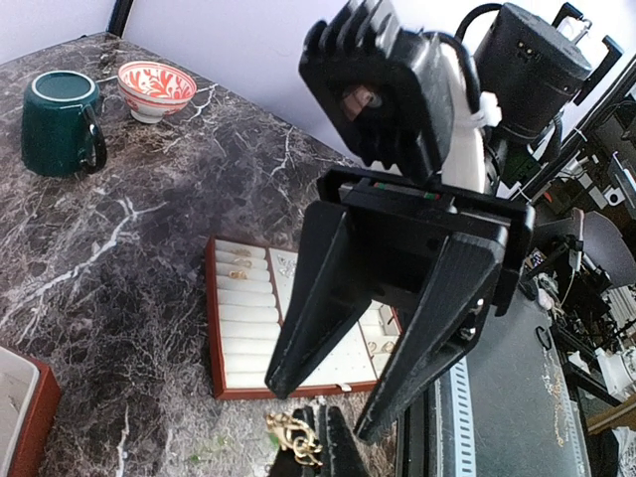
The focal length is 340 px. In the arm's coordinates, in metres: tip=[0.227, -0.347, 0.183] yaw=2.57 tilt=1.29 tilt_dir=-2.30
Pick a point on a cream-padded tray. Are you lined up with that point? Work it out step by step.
Cream-padded tray: pixel (250, 278)
Where the gripper would land if lowered straight down: (197, 473)
Error right in the image ≈ 0.015 m
Error up in the image ≈ 0.177 m
Image right, in the arm's axes = (cos(yaw), sin(yaw)) = (cos(2.57), sin(2.57)) = (-0.841, 0.541)
Image up, in the arm's axes = (-sin(yaw), cos(yaw)) = (-0.541, -0.841)
Move = error right × image right + error up × image up = 0.015 × (-0.841, 0.541) + 0.177 × (-0.541, -0.841) = (-0.108, -0.141) m
Goal = tip + move = (0.227, -0.347) + (-0.108, -0.141) = (0.119, -0.488) m
Distance to move = √((-0.108)² + (-0.141)²) = 0.178 m
Lined up (within 0.02 m)? 0.178 ≥ 0.02, so no
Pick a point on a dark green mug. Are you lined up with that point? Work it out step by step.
Dark green mug: pixel (61, 128)
Where the gripper would land if lowered straight down: (197, 473)
Error right in the image ≈ -0.215 m
Error up in the image ≈ 0.225 m
Image right, in the arm's axes = (cos(yaw), sin(yaw)) = (cos(2.57), sin(2.57)) = (-0.841, 0.541)
Image up, in the arm's axes = (-sin(yaw), cos(yaw)) = (-0.541, -0.841)
Move = error right × image right + error up × image up = -0.215 × (-0.841, 0.541) + 0.225 × (-0.541, -0.841) = (0.059, -0.306) m
Goal = tip + move = (0.227, -0.347) + (0.059, -0.306) = (0.286, -0.653) m
Distance to move = √(0.059² + (-0.306)²) = 0.312 m
Lined up (within 0.02 m)? 0.312 ≥ 0.02, so no
